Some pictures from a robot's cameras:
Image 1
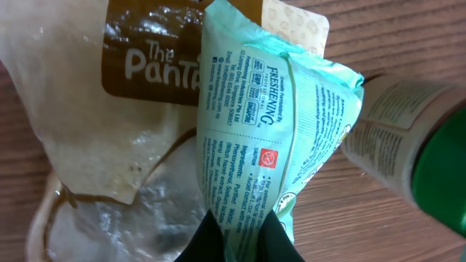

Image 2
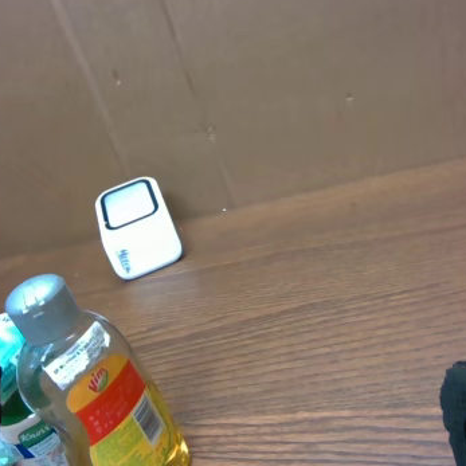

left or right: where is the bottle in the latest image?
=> left
